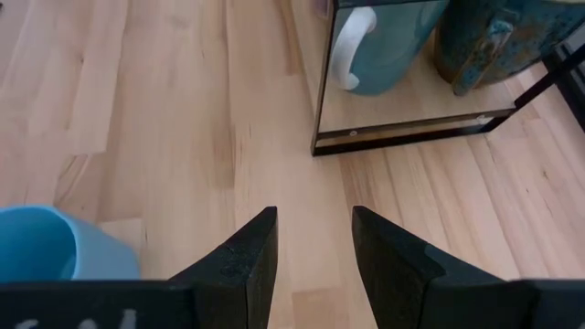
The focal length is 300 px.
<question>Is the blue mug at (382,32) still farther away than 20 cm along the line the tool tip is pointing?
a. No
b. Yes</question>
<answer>a</answer>
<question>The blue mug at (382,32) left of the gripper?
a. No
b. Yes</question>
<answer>a</answer>
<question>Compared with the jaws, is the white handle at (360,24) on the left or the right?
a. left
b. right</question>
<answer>b</answer>
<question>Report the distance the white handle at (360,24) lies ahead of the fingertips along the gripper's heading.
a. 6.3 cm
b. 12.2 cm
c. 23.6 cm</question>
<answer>b</answer>
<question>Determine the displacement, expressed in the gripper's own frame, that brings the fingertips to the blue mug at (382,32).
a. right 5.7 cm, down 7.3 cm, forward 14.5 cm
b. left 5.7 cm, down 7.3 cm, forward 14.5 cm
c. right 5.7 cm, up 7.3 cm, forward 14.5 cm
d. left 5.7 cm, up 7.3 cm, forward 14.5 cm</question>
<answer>c</answer>
